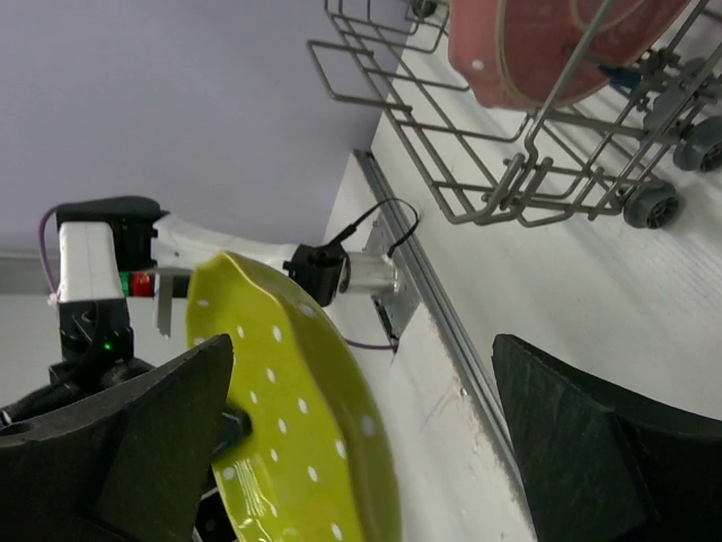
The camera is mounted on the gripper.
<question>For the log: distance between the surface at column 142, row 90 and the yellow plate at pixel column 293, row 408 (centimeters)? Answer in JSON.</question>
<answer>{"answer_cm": 66.8}</answer>
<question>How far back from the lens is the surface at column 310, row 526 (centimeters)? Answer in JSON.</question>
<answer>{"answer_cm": 23.7}</answer>
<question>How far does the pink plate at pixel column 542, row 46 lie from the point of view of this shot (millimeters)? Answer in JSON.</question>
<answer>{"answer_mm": 228}</answer>
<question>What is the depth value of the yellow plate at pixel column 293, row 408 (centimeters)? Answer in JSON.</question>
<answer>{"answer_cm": 23.6}</answer>
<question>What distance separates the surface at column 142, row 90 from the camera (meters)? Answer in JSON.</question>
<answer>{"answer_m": 0.699}</answer>
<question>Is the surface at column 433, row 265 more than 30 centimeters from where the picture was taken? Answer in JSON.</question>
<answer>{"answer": true}</answer>
